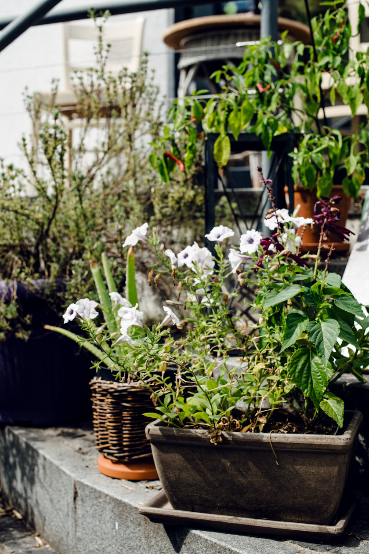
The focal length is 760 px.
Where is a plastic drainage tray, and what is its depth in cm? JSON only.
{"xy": [245, 523], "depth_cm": 157.4}
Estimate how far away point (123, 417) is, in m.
1.88
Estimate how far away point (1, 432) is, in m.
2.40
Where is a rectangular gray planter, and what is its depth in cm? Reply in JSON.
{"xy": [255, 472], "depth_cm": 157.2}
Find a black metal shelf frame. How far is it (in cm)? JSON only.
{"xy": [275, 174], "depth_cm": 213.0}
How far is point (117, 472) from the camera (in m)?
1.91
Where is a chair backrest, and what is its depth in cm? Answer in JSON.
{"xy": [111, 36], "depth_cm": 349.9}
